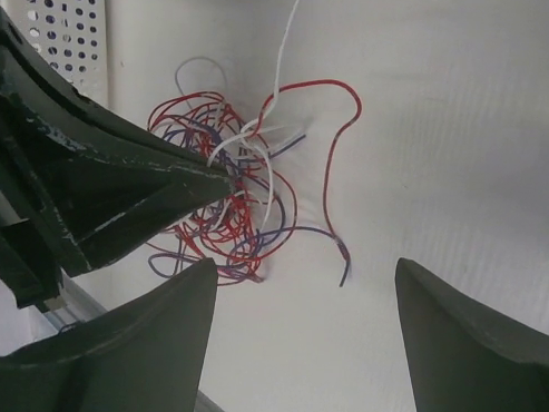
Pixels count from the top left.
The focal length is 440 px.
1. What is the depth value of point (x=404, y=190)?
Around 21.4 cm
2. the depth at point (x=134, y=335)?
Around 8.3 cm
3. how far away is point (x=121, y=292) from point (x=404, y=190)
Around 36.0 cm
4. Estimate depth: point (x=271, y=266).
Around 29.5 cm
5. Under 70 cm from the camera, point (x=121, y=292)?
Yes
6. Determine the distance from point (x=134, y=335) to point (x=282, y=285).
Around 21.0 cm
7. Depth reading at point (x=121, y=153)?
Around 18.1 cm
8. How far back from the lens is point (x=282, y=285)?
Around 28.9 cm
